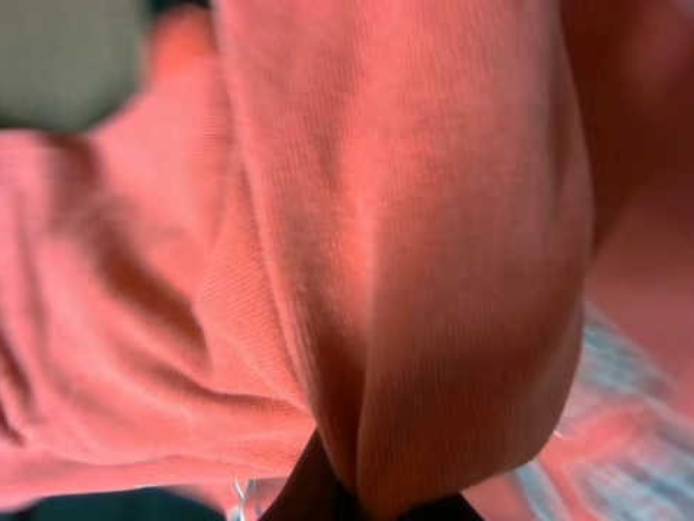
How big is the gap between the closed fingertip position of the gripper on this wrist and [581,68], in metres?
0.145

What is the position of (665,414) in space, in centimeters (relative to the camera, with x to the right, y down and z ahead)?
(12.9, 6.2, 18.2)

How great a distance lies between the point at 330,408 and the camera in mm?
88

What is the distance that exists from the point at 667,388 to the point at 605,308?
0.139 feet

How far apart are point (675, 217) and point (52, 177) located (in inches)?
9.60

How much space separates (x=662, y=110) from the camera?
6.27 inches

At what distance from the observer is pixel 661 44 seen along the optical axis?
0.512 ft

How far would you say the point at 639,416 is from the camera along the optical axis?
0.185m

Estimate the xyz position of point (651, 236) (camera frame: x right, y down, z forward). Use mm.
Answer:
(113, -9, 168)

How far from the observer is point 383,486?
6.7 cm

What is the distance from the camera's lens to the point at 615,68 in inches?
6.30

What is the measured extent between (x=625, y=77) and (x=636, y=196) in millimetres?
42

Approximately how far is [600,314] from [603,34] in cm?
10.2

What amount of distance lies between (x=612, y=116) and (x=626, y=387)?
0.106 metres

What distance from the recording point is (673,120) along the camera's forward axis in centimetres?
15.9

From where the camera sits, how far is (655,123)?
6.32 inches

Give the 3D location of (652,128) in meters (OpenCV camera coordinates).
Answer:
(0.109, -0.047, 0.161)

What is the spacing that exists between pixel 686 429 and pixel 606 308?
0.204ft

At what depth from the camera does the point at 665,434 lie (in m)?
0.185

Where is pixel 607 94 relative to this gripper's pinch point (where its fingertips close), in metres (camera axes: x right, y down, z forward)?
(0.089, -0.093, 0.067)
